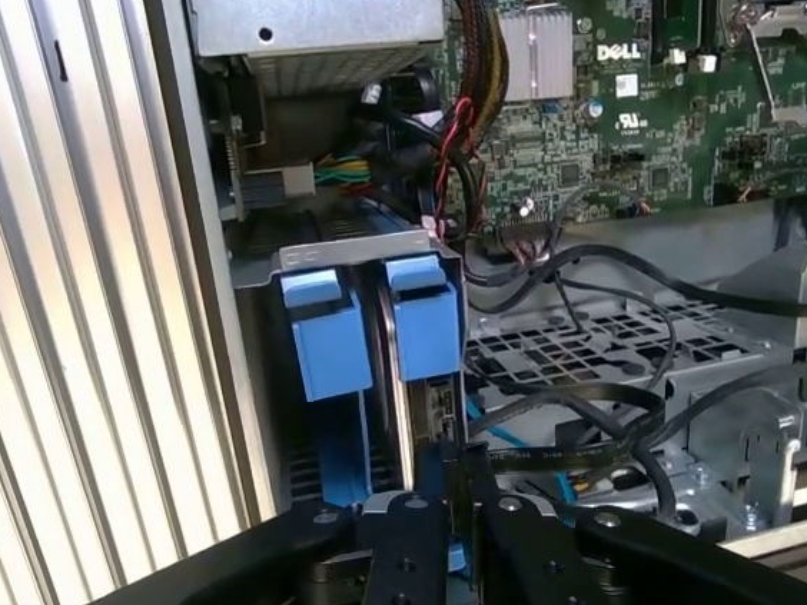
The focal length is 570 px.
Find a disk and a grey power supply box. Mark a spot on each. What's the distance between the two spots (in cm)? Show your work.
Disk: pixel (428, 325), depth ≈ 17.6 cm
Grey power supply box: pixel (312, 3), depth ≈ 13.8 cm
Offset in the image plane ≈ 8.6 cm
Depth offset = 17.6 - 13.8 = 3.8 cm
Straight-line distance = √(offset in the image plane² + depth offset²) = √(8.6² + 3.8²) = 9.4 cm
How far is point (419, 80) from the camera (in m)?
0.259
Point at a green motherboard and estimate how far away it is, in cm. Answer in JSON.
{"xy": [634, 103], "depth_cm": 31.5}
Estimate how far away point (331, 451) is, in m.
0.271
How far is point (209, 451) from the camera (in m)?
0.341
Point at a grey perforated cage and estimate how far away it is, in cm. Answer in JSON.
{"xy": [577, 353], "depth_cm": 30.1}
